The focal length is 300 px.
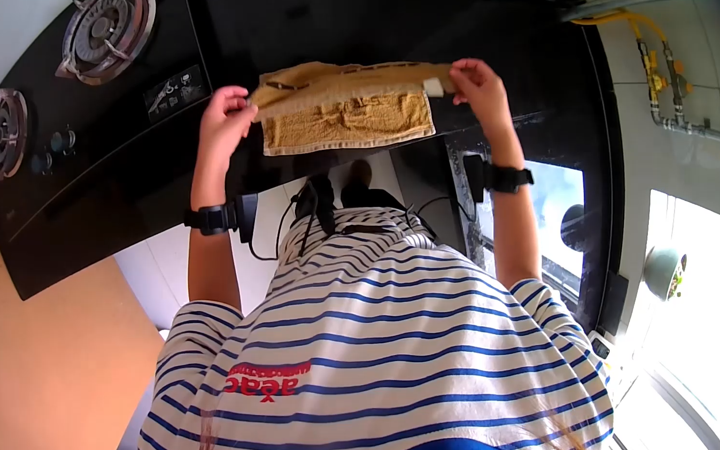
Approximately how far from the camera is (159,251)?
129.6cm

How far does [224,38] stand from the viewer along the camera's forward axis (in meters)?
0.527

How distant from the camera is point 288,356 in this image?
0.600 feet

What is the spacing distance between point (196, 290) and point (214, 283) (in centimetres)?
3.0

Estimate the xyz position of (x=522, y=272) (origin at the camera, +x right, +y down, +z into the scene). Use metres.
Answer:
(0.233, 0.066, 0.376)

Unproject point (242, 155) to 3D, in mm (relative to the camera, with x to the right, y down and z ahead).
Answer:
(-298, -180, 708)

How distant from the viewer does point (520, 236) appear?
373 mm

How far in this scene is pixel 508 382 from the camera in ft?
0.546

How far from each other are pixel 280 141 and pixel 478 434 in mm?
520

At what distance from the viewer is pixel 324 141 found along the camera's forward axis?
53.1 cm

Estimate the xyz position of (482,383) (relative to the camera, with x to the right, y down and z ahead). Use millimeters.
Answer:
(82, 102, 163)

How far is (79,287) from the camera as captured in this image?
0.852 metres

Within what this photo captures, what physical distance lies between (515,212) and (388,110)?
300 mm

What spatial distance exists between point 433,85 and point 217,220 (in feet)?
1.153

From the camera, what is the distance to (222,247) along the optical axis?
35.3cm

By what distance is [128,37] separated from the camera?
0.297m

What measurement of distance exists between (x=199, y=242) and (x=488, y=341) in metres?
0.340

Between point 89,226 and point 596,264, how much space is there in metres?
1.458
